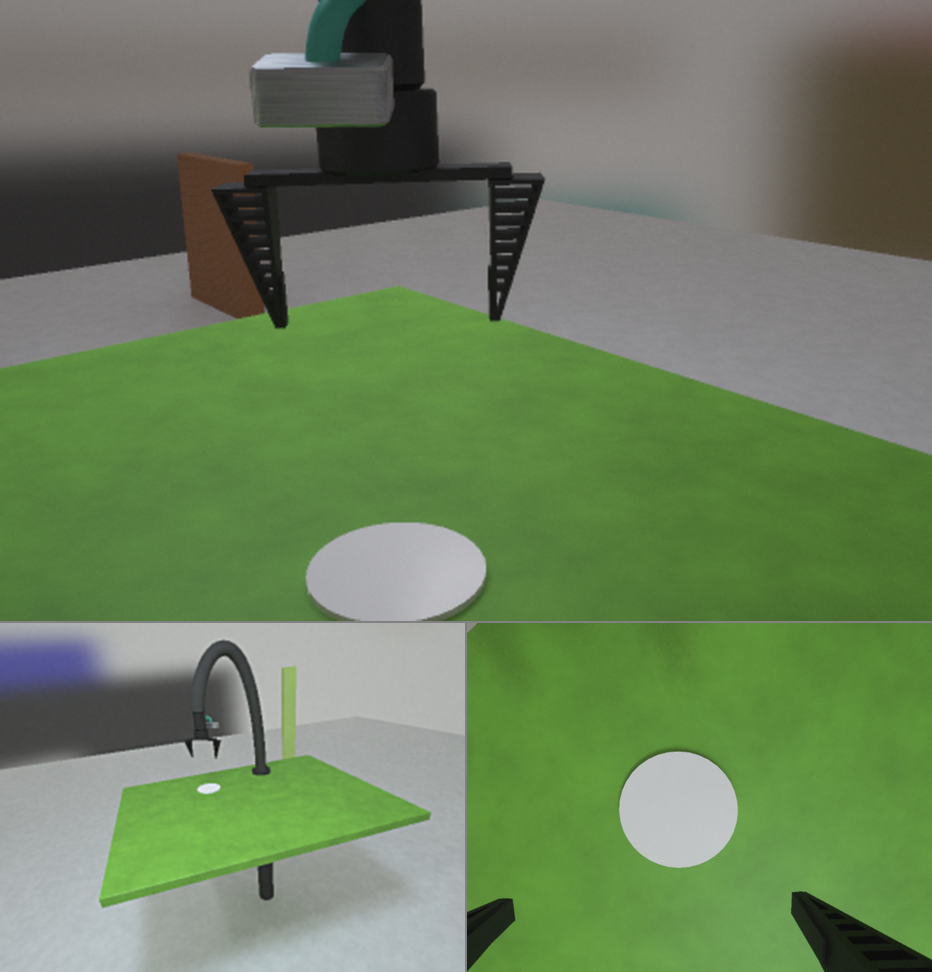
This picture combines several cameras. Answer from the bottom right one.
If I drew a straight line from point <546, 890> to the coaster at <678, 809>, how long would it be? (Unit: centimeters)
13.8cm
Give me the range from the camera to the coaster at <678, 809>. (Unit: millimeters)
246mm
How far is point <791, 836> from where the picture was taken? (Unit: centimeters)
25.4cm
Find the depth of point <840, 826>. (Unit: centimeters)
25.3cm
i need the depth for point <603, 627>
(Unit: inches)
8.9in
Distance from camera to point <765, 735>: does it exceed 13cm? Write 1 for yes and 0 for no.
1
